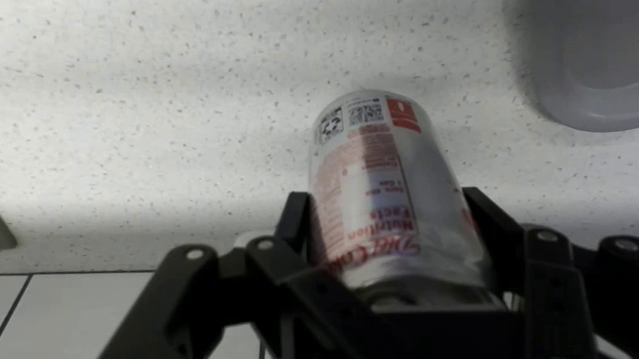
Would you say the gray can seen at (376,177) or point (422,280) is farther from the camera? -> I'd go with the gray can seen at (376,177).
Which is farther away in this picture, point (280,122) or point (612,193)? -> Farther: point (612,193)
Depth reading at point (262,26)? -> It's roughly 8.8 inches from the lens.
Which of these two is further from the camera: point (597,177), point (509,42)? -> Point (597,177) lies farther out.
